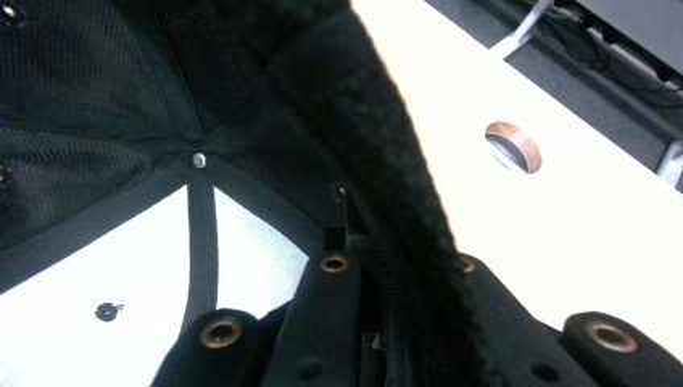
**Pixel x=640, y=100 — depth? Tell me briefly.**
Around 149.2 centimeters.

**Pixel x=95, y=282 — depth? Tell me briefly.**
Around 15.8 centimeters.

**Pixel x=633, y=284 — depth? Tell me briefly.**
Around 23.2 centimeters.

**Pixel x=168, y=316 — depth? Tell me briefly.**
Around 15.9 centimeters.

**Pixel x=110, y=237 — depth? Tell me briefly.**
Around 16.8 centimeters.

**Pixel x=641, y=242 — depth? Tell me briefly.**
Around 25.3 centimeters.

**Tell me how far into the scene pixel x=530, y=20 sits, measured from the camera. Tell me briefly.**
Around 134.3 centimeters.

